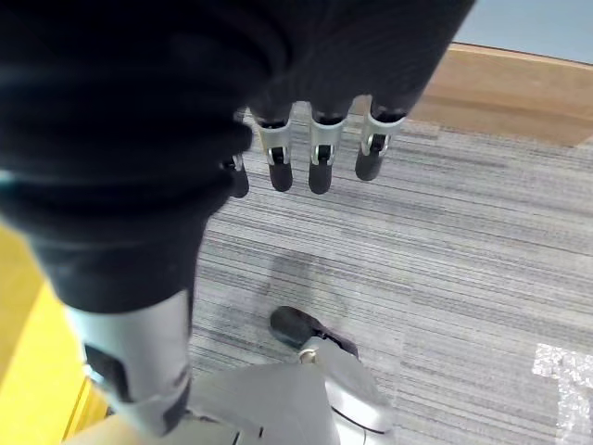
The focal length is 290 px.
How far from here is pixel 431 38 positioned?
7.5 cm

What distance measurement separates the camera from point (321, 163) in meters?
0.202

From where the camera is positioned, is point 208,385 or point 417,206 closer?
point 208,385

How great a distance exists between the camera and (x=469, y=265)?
511mm

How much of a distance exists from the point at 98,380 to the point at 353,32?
0.341 ft

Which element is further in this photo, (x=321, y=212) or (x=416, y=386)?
(x=321, y=212)

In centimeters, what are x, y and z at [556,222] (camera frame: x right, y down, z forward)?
(48.4, -2.9, 51.3)

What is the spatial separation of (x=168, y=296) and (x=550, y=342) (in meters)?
0.625

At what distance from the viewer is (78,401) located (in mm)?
382

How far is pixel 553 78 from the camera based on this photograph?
0.431 metres

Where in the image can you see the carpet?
[445,241]

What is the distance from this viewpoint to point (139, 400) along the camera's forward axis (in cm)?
7.4

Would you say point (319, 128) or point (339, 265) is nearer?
point (319, 128)

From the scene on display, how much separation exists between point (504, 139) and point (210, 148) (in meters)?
0.695

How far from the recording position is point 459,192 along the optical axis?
55.6 cm

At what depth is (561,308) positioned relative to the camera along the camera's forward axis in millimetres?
474

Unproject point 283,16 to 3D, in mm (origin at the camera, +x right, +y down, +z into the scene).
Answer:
(0, -44, 58)

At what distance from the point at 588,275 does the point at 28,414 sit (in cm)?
86.9
